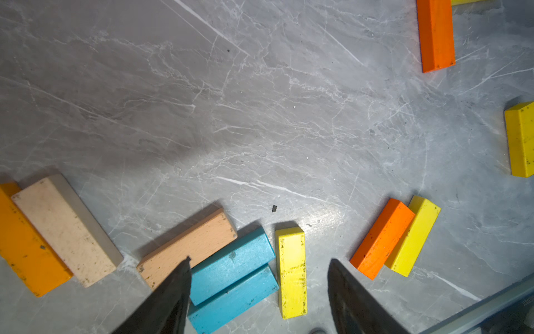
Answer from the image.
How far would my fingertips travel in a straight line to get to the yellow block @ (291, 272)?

About 0.121 m

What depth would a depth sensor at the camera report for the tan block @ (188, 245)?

About 0.172 m

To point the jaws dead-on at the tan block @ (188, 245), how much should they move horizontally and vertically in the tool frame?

Left by 0.067 m; down by 0.053 m

